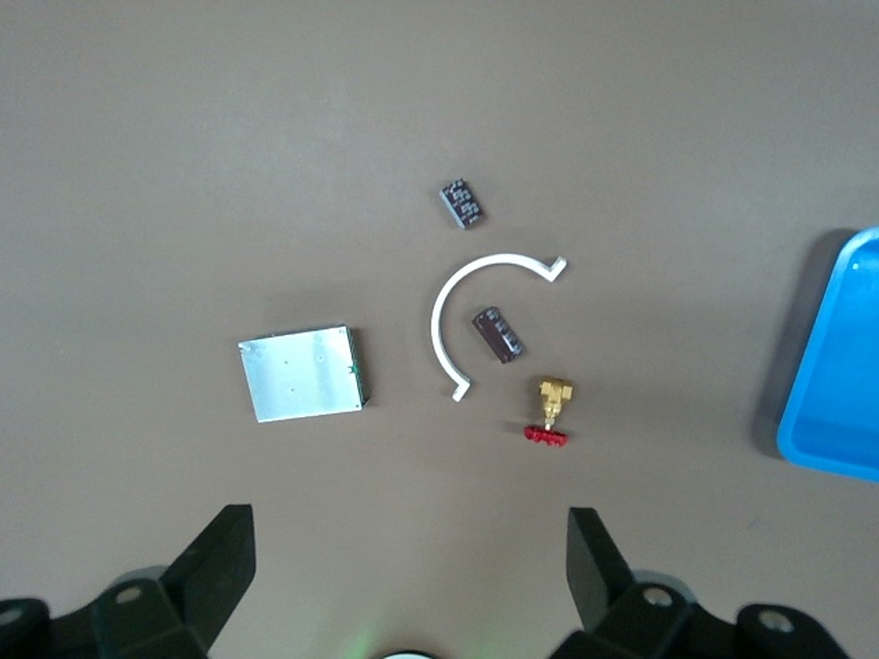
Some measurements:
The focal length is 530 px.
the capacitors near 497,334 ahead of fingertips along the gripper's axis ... 43.0 cm
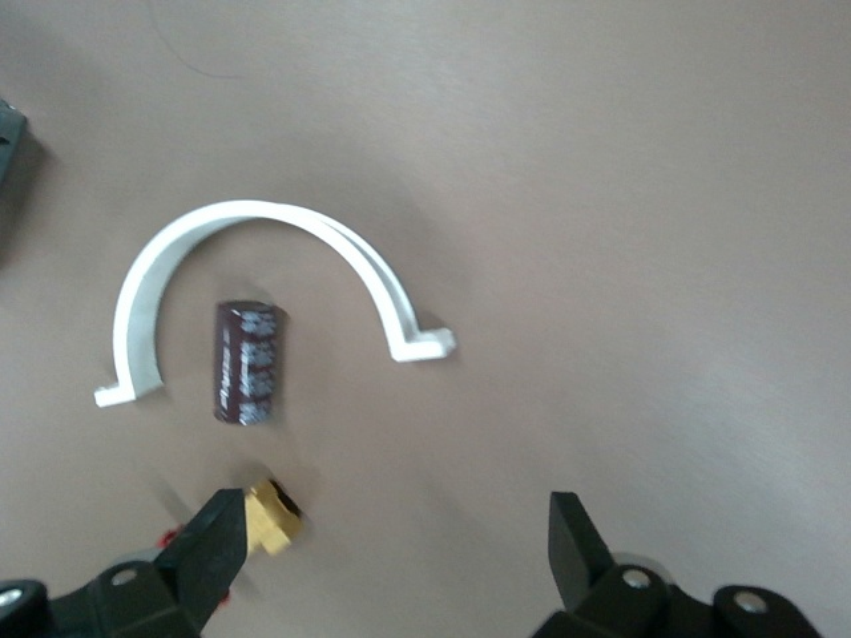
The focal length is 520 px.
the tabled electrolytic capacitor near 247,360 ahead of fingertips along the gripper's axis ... 9.8 cm
